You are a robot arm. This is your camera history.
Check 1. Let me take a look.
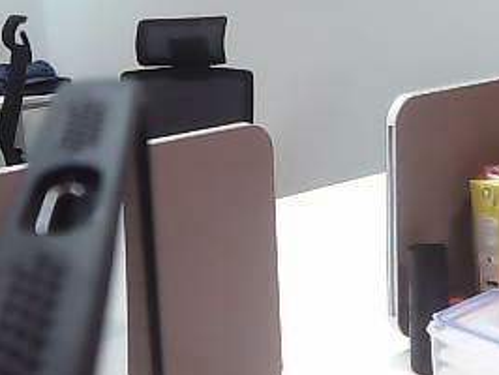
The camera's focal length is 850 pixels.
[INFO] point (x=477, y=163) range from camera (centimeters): 116
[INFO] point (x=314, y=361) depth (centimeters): 114
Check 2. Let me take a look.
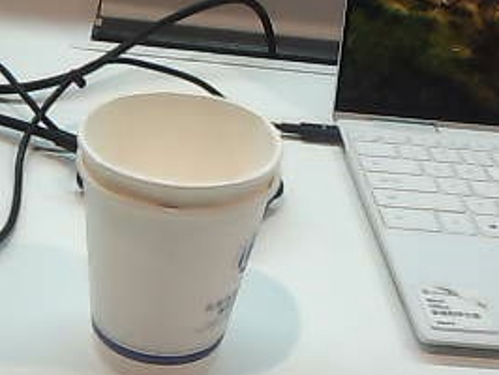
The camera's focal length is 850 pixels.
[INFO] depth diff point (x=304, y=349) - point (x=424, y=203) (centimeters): -10
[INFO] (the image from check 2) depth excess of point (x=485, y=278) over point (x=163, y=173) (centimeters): 8
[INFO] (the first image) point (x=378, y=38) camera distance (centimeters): 299
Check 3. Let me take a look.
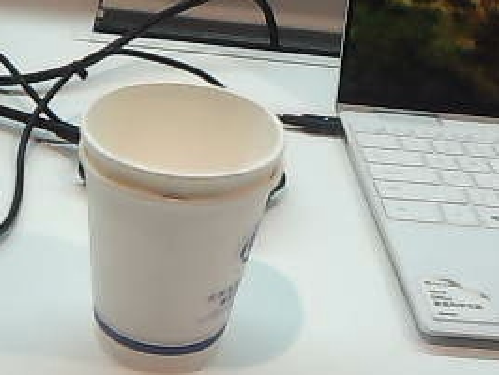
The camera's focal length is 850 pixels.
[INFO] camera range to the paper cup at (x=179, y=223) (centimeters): 28
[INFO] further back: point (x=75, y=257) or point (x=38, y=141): point (x=38, y=141)
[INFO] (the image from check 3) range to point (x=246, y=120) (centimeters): 32
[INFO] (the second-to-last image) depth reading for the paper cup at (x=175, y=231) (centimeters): 28
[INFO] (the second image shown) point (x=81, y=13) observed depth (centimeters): 66
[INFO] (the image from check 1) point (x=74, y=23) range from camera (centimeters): 470
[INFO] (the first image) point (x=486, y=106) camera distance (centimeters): 116
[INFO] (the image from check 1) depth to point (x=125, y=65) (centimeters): 436
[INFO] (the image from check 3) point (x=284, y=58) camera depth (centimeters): 62
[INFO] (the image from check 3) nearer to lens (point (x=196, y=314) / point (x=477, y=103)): point (x=196, y=314)
